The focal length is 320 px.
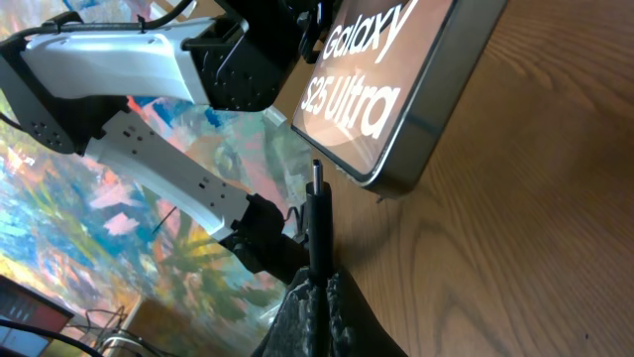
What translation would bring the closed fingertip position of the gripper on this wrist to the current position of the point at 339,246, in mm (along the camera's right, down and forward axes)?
(41, 78, 432)

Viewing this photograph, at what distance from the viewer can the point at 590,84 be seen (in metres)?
0.349

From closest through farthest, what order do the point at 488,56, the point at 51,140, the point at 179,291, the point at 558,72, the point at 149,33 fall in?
the point at 149,33, the point at 51,140, the point at 558,72, the point at 488,56, the point at 179,291

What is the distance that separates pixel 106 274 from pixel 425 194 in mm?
1510

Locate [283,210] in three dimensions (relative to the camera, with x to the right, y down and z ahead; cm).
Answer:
(-11.2, 12.4, 118.7)

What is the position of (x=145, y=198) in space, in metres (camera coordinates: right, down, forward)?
(-0.629, 0.081, 1.190)

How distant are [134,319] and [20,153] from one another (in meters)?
0.788

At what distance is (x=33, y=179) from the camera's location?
1.163 meters

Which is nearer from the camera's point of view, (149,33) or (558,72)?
(149,33)

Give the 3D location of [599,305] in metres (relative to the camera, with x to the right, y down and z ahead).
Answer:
(0.203, 0.091, 0.226)

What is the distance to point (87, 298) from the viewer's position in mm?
1511

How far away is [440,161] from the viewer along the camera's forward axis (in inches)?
18.36

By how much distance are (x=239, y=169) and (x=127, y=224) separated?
54.8cm

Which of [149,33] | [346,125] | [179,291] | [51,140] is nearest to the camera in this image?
[346,125]

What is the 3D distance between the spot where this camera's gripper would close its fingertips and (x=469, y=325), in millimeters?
257

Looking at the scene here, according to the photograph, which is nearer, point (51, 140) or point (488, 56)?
point (51, 140)

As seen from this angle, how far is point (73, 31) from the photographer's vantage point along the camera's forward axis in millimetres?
286

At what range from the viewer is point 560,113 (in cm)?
35.5

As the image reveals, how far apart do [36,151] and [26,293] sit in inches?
20.78

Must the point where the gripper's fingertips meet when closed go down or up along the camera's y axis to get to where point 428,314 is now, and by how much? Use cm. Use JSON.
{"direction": "down", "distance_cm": 10.5}

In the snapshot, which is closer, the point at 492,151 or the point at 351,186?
the point at 492,151

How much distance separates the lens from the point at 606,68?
1.136 feet

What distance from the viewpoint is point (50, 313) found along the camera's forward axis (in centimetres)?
120.5

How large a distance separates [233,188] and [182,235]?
0.960 meters

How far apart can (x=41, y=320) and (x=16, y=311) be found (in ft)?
0.288

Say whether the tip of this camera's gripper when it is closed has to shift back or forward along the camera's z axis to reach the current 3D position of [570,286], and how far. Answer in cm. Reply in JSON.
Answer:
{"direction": "forward", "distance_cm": 15.2}

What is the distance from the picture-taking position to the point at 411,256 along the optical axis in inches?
15.49
